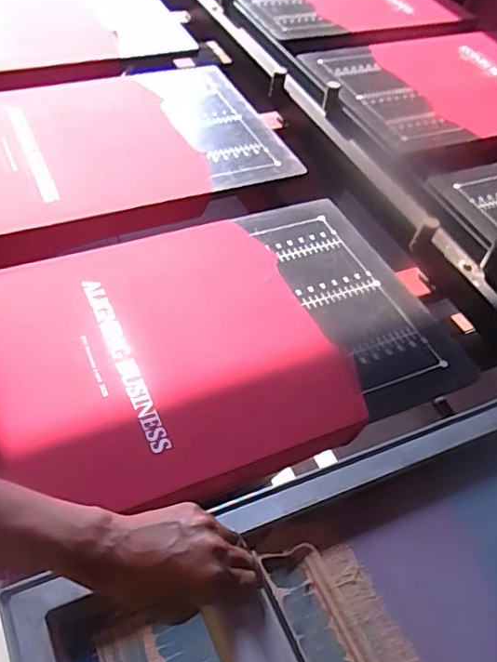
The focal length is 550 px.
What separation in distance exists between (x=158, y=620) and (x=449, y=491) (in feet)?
1.128

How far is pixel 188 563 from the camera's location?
37.0 centimetres

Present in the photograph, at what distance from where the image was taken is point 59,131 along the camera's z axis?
1.016 meters

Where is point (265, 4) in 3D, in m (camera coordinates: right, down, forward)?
(0.037, -0.770, 1.397)

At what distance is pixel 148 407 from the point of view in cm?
62.9

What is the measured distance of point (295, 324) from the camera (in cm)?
75.6

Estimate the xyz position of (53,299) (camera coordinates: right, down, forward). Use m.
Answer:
(-0.266, -0.042, 0.742)

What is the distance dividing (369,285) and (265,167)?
0.969 feet

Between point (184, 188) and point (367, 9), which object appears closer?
point (184, 188)

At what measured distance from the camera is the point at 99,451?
0.593 metres

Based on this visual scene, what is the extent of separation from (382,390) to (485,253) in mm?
296

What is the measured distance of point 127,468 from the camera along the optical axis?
586mm

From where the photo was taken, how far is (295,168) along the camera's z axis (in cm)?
97.4

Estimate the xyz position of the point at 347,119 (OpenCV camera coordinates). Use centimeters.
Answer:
(18.2, -39.0, 108.4)

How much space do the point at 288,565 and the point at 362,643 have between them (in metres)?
0.096

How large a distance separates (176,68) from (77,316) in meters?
0.669

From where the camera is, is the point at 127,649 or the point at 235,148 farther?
the point at 235,148

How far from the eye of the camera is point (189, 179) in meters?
0.923

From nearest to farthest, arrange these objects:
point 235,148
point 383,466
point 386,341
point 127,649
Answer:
1. point 127,649
2. point 383,466
3. point 386,341
4. point 235,148

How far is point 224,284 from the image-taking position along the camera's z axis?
785 mm

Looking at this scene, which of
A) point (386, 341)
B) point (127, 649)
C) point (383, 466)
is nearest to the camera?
point (127, 649)

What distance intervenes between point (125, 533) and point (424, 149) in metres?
0.943
